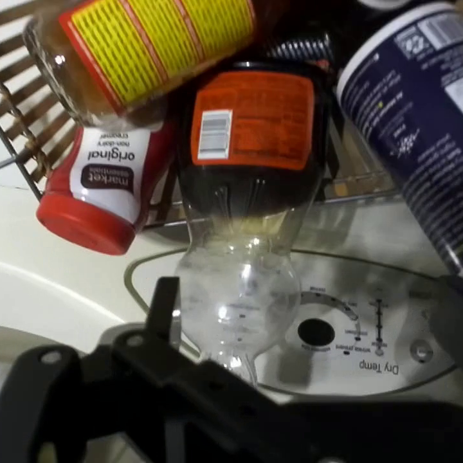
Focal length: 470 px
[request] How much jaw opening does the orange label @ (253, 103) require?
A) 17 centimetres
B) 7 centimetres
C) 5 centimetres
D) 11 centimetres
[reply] B) 7 centimetres
